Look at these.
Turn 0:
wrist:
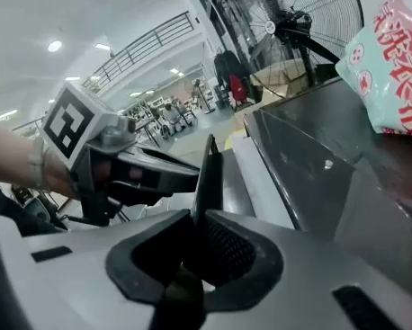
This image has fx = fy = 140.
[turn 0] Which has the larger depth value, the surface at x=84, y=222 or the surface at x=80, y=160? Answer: surface at x=84, y=222
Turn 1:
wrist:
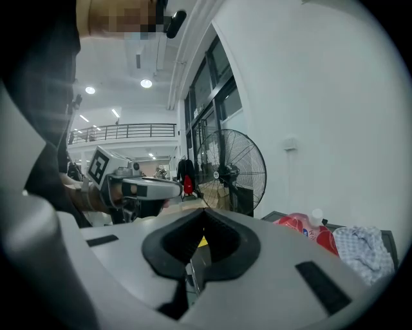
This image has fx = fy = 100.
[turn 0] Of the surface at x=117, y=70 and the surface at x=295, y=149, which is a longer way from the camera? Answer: surface at x=117, y=70
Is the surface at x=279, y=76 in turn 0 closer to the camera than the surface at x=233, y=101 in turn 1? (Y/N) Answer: Y
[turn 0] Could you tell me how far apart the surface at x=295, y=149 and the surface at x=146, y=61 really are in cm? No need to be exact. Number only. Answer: 555
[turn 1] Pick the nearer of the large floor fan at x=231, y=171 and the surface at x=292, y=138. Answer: surface at x=292, y=138
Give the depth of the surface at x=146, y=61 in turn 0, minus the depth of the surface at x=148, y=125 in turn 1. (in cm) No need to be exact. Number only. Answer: -83
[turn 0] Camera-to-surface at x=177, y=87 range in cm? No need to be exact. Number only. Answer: 427
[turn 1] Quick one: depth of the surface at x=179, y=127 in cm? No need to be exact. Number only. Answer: 427
